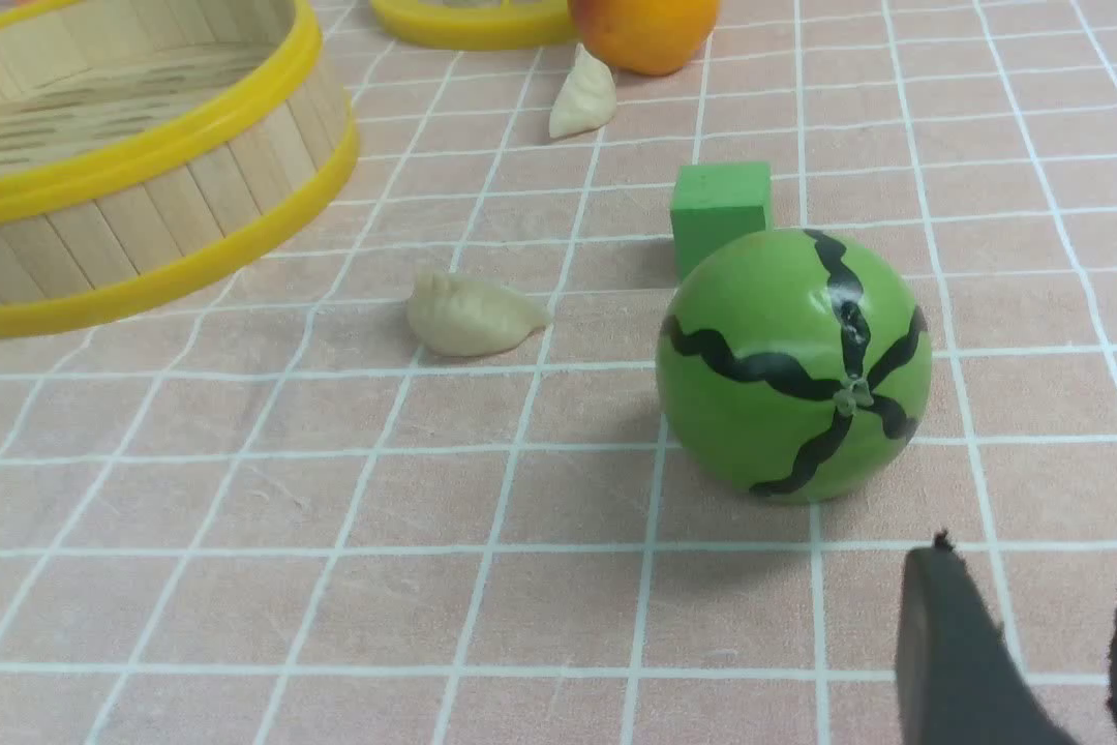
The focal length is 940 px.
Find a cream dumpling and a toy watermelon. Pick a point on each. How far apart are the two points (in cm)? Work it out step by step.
Cream dumpling: at (475, 317), depth ≈ 34.2 cm
Toy watermelon: at (795, 362), depth ≈ 23.0 cm
Gap across the image ≈ 10.4 cm
Depth gap = 34.2 − 23.0 = 11.2 cm
Total distance = √(gap across the image² + depth gap²) = √(10.4² + 11.2²) = 15.3 cm
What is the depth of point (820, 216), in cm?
39.1
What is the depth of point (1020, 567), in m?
0.257
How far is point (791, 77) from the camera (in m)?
0.484
